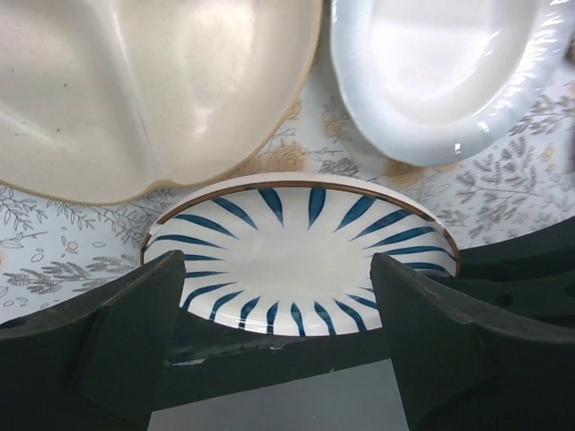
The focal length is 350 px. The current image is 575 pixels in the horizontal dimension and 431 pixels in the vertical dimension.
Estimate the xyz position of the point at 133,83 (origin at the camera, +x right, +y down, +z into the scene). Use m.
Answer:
(-0.075, -0.069, 0.178)

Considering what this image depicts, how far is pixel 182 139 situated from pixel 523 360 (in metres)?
0.189

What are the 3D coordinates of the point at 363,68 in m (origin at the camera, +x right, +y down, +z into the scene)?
(0.050, -0.091, 0.211)

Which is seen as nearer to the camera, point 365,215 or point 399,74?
point 365,215

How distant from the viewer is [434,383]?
0.299ft

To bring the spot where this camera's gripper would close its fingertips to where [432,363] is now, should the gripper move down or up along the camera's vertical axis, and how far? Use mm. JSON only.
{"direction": "down", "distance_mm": 20}

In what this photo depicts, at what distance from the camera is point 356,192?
17.3cm

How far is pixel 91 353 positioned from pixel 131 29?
15.6 centimetres

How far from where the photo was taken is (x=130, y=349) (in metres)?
0.099

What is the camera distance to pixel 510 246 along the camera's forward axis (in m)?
0.207

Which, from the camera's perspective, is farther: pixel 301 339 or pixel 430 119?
pixel 301 339

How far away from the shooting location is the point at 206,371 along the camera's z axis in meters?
0.327

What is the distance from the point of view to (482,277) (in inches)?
8.51

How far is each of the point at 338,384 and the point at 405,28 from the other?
1.167 ft

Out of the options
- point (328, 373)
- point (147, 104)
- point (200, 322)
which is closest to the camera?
point (147, 104)

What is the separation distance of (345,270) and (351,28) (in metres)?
0.157

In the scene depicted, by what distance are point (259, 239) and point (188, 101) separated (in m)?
0.095

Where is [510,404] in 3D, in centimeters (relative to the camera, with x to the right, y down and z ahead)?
(4.2, 3.4, 6.3)

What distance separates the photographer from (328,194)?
0.182 metres

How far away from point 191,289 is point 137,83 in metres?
0.147

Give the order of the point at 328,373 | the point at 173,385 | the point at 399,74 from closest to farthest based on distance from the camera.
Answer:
the point at 399,74, the point at 173,385, the point at 328,373

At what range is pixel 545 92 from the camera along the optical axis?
0.303 metres

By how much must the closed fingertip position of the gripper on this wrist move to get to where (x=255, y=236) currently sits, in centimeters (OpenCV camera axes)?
(-1.5, -0.7, 7.7)

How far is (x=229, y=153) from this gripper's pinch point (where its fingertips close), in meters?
0.087

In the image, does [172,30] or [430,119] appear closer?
[172,30]

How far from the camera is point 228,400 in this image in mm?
356

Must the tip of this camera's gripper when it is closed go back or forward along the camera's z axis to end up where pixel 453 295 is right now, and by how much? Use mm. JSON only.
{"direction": "back", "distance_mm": 53}
